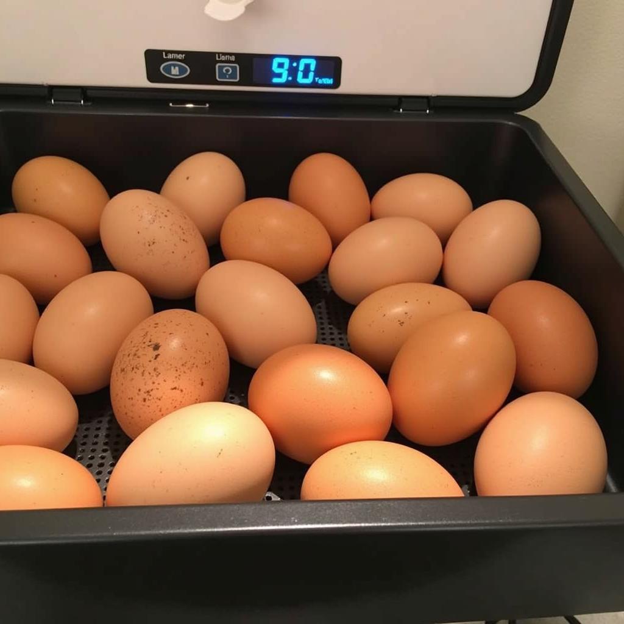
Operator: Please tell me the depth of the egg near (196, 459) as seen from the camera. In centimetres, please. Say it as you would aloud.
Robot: Thirty-three centimetres
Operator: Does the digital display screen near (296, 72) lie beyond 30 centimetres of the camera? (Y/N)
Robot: Y
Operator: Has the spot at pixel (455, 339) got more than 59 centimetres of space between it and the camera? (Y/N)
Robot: N
